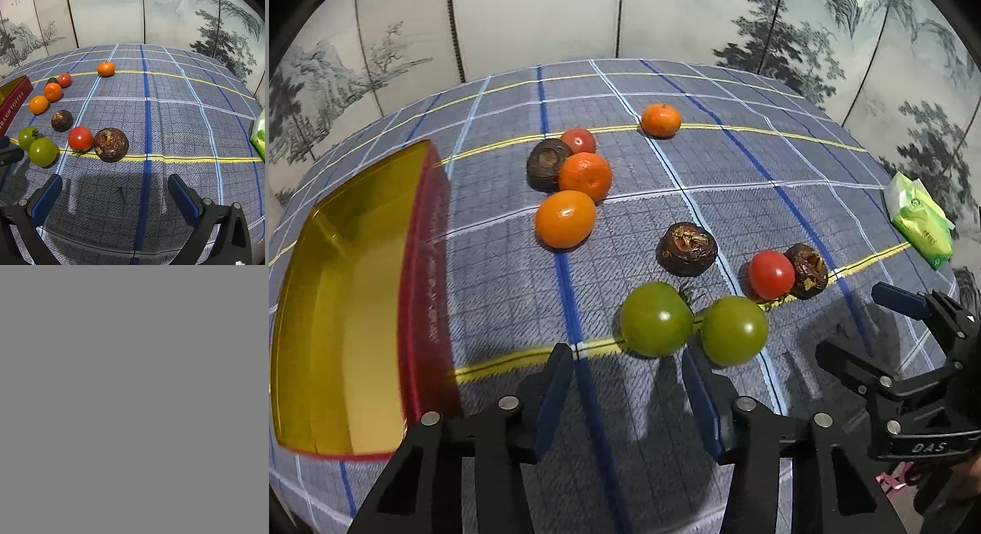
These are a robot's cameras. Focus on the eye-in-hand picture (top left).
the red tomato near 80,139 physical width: 0.031 m
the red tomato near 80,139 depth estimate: 0.137 m
